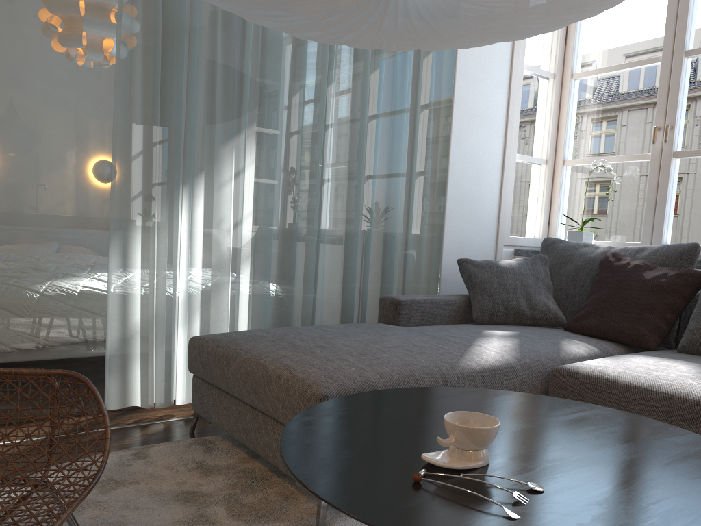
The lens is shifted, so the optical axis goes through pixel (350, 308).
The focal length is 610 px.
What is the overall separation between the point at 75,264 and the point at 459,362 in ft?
4.84

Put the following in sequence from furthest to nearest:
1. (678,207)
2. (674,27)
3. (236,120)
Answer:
(678,207) → (674,27) → (236,120)

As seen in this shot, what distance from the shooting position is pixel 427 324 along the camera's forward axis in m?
2.92

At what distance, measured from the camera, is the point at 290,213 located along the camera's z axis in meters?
2.82

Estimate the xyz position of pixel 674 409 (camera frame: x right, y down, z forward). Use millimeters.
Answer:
(984, 305, 1838)

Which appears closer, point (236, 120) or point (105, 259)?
point (105, 259)

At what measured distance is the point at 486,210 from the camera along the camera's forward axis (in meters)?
3.60

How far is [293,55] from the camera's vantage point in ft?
8.93

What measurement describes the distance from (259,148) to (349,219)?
58 cm

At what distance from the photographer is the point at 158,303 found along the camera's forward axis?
8.22 ft

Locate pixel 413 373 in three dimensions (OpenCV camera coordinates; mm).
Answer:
(196, 201, 1875)

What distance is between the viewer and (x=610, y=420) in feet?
4.19

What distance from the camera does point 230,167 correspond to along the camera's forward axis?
261cm

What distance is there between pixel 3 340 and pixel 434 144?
2270mm

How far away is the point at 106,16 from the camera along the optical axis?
2.25 metres

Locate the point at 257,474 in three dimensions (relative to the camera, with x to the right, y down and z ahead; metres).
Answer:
(-0.32, 0.57, 2.06)

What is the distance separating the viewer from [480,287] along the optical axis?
301 cm

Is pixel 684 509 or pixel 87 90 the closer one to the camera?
pixel 684 509

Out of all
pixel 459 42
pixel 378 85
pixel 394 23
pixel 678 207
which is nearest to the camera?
pixel 394 23

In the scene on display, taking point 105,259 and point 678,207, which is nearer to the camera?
point 105,259

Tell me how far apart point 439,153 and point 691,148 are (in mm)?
61954

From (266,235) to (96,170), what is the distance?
0.77 metres

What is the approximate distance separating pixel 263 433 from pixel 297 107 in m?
1.57
